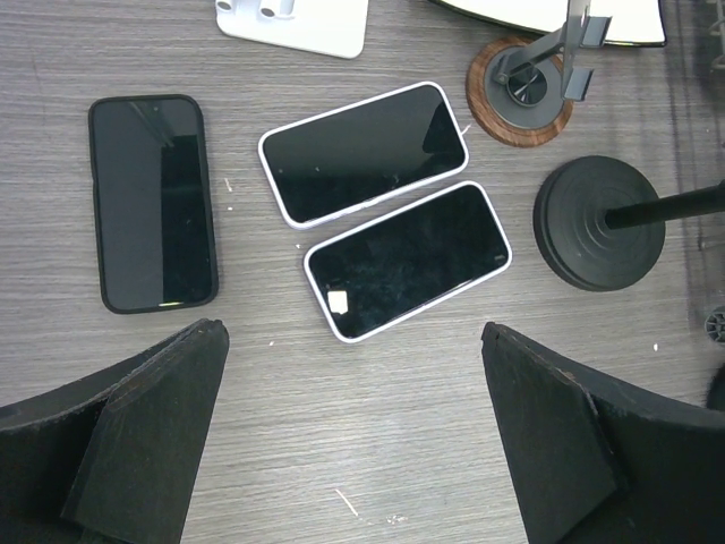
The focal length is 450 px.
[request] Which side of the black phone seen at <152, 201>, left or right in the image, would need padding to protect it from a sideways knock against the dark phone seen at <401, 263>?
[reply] right
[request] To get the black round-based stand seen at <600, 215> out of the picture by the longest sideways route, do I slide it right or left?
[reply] left
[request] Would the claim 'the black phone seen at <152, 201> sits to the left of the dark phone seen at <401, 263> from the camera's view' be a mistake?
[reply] no
